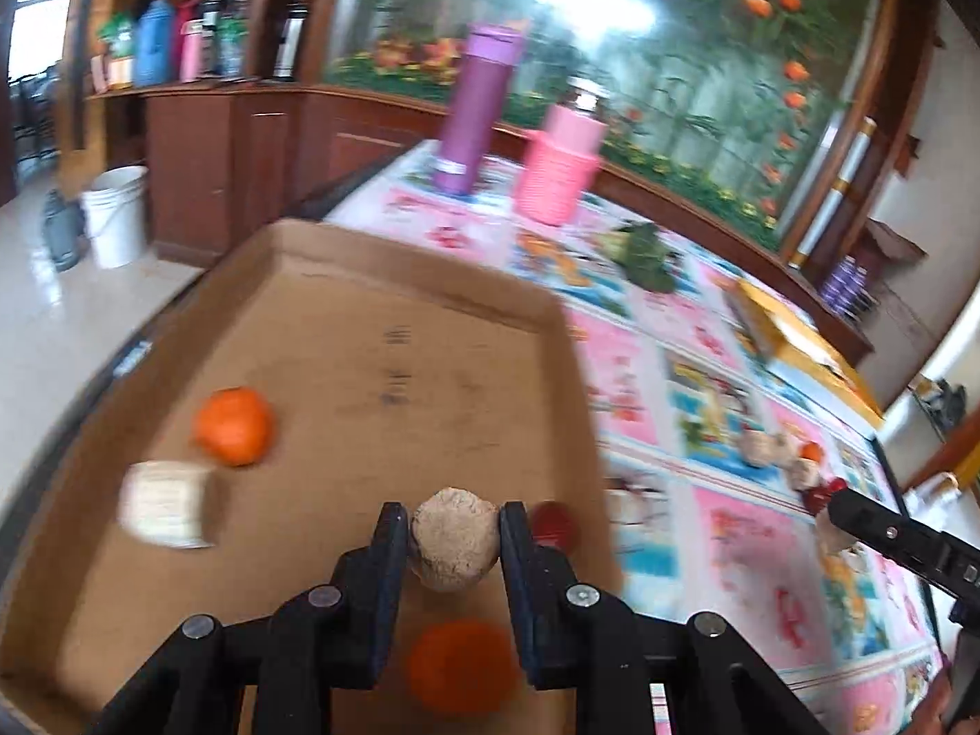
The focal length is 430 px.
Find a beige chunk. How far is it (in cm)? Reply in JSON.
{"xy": [453, 531], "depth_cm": 11.1}
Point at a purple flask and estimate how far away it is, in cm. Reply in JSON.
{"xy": [491, 55], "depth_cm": 34.0}
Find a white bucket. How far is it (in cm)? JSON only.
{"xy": [123, 220], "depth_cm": 118.6}
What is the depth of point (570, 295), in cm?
36.0
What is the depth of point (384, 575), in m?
0.08
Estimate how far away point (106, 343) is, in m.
1.05
